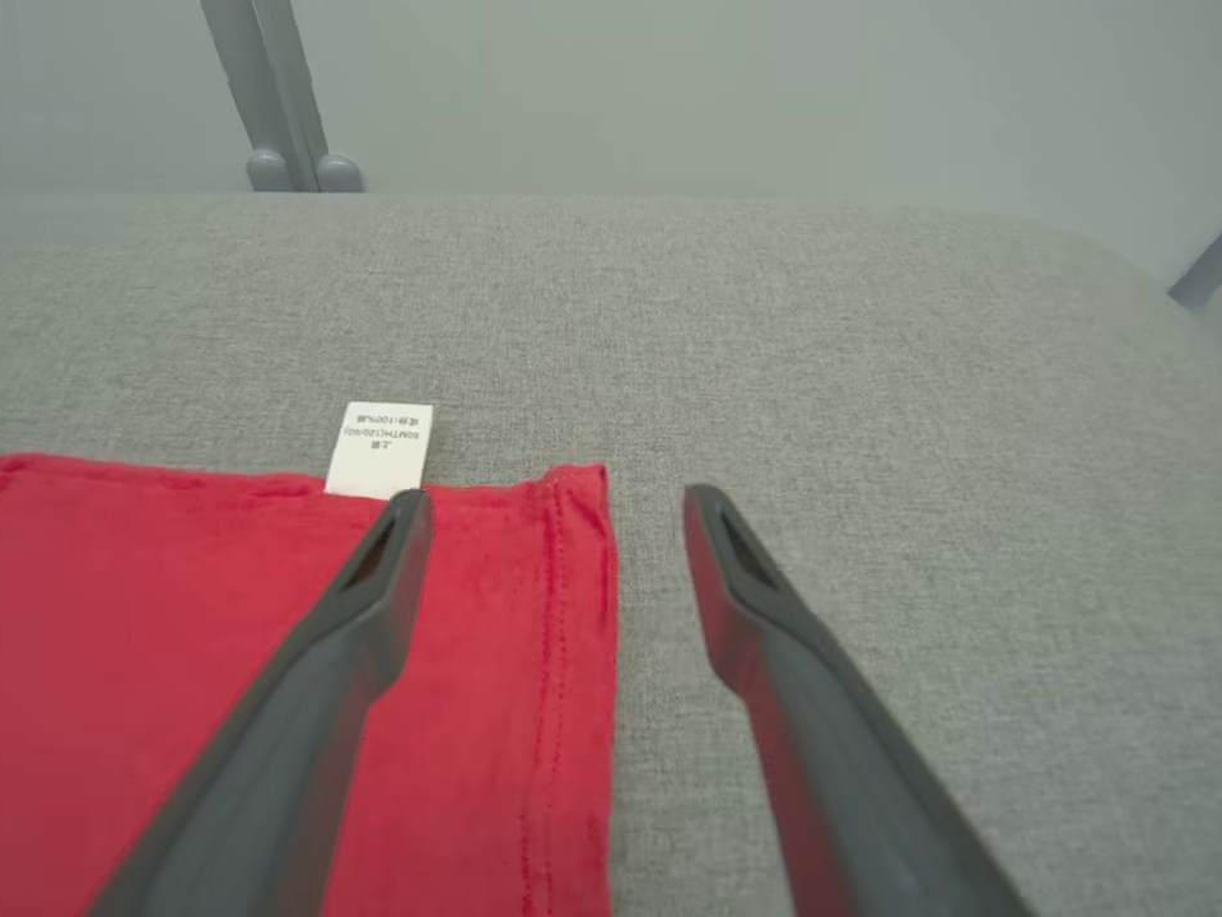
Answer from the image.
depth of the white label - 19 cm.
the white label width (real) - 3 cm.
depth of the red cloth - 15 cm.
